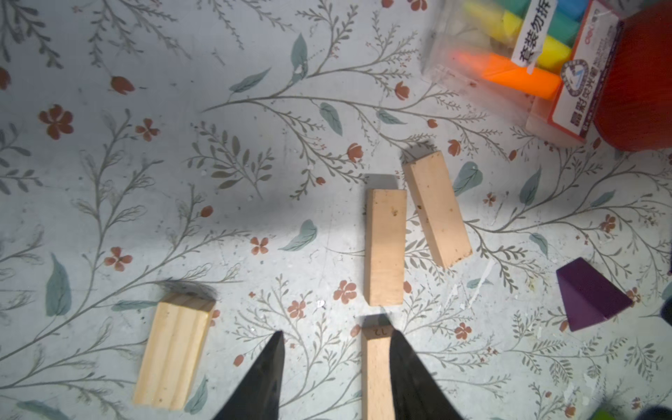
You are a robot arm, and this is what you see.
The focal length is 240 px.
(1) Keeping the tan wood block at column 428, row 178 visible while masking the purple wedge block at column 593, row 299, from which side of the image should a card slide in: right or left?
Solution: right
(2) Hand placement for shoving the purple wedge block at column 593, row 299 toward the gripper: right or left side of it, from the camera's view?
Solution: right
